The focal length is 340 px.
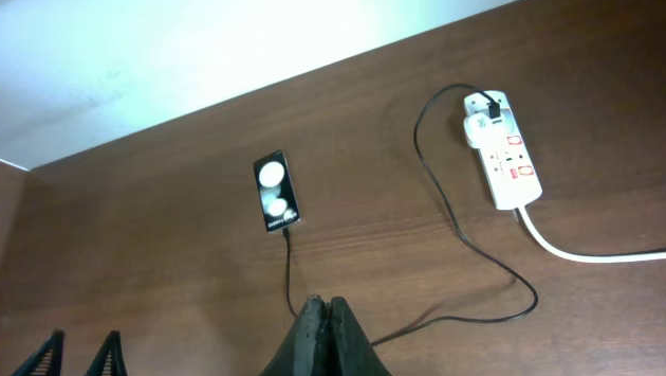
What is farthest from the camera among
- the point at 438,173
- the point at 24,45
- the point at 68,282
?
the point at 68,282

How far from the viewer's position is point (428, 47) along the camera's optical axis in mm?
700

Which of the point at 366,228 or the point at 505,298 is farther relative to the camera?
the point at 366,228

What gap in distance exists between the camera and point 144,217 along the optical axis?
0.766m

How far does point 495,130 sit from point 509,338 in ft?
0.977

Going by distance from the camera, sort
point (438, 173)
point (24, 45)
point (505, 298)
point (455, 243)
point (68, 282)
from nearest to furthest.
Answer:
point (505, 298) < point (455, 243) < point (438, 173) < point (24, 45) < point (68, 282)

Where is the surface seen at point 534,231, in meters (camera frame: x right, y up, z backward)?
(0.290, -0.062, -0.495)

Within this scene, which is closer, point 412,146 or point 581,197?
point 581,197

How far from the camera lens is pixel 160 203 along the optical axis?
0.766 metres

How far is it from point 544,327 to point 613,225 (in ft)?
0.571

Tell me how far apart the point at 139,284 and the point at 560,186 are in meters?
0.789

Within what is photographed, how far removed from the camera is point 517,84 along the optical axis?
606 mm

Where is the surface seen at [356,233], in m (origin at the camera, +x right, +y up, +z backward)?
(0.041, -0.078, -0.592)

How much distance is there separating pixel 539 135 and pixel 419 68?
25.9 centimetres

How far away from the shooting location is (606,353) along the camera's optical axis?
0.429m

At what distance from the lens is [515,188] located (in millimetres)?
513

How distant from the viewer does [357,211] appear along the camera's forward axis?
607 millimetres

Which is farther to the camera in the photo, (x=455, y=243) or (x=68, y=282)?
(x=68, y=282)

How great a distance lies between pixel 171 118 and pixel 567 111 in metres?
0.854

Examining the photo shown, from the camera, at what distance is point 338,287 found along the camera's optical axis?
565 mm

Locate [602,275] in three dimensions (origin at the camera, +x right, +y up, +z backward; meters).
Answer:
(0.361, -0.118, -0.460)

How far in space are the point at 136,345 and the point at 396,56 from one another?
2.520 ft

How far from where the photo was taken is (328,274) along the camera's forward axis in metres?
0.580
